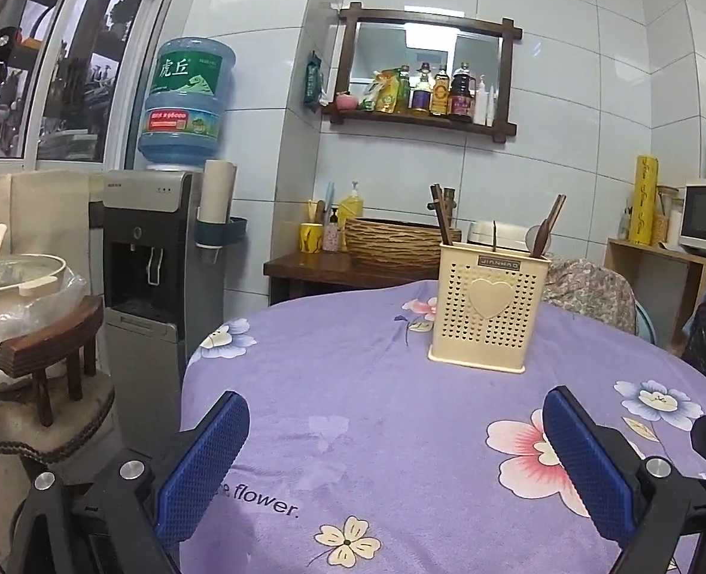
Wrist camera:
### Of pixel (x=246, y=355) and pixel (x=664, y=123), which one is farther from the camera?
Pixel (x=664, y=123)

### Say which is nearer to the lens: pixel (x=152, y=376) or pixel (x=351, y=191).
Pixel (x=152, y=376)

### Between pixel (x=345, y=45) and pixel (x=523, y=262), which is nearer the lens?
Pixel (x=523, y=262)

